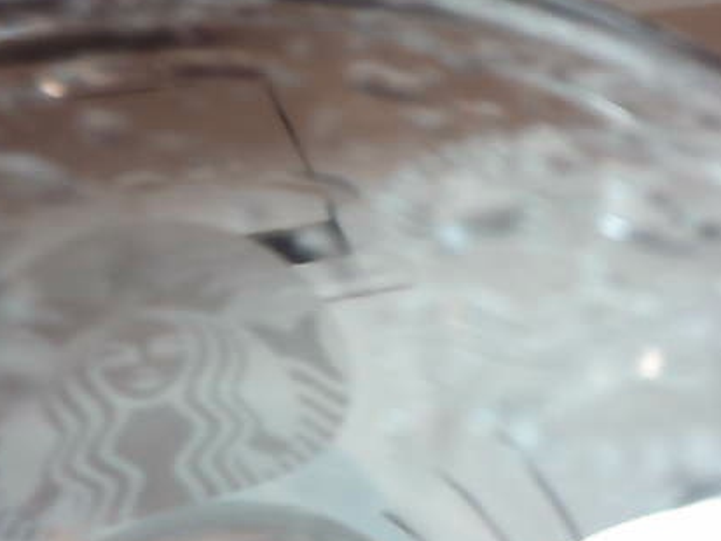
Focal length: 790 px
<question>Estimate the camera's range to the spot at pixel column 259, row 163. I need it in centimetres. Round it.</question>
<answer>23 cm</answer>
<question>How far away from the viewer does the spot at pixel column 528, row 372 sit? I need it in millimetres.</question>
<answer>189 mm</answer>
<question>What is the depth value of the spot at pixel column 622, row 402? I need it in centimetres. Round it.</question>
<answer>19 cm</answer>
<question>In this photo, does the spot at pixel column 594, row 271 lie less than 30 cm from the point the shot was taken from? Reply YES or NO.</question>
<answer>YES</answer>
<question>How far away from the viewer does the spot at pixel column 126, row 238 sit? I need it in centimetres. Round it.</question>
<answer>20 cm</answer>
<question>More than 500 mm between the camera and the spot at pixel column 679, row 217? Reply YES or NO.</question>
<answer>NO</answer>
